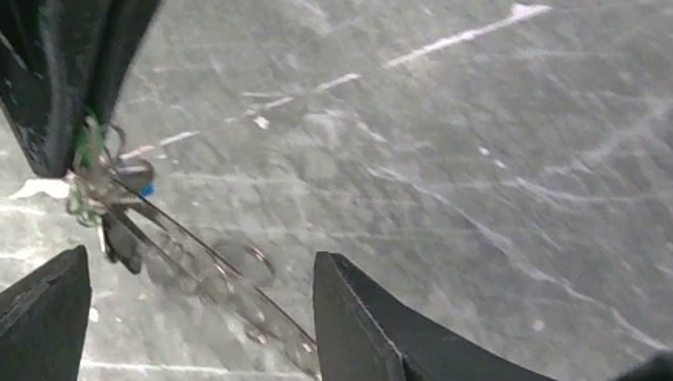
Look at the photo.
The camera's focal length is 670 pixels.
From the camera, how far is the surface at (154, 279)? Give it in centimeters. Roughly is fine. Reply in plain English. From the viewpoint of this photo, the surface at (154, 279) is 35 cm away.
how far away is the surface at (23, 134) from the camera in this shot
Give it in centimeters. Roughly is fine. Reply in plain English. The estimated depth of the surface at (23, 134) from the camera is 18 cm.
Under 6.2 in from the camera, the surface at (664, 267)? nope
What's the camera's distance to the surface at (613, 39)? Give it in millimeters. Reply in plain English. In this image, the depth of the surface at (613, 39) is roughly 395 mm.
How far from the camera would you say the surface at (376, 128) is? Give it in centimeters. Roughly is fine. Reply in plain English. Measured from the camera, the surface at (376, 128) is 38 cm away.
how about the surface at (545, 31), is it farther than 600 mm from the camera nope
